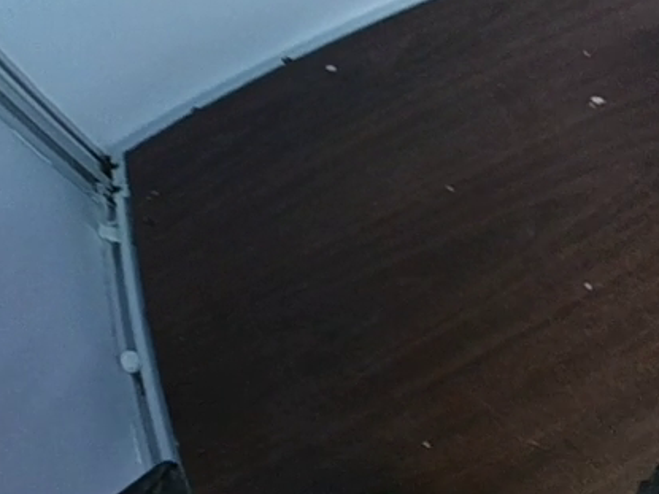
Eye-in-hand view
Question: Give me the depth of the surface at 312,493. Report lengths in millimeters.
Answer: about 290 millimeters

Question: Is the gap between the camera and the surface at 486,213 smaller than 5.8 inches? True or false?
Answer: false

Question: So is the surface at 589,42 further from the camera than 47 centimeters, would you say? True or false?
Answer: false

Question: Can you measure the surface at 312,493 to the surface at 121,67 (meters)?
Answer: about 0.375 meters

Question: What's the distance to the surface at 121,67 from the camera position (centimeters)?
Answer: about 43.6 centimeters

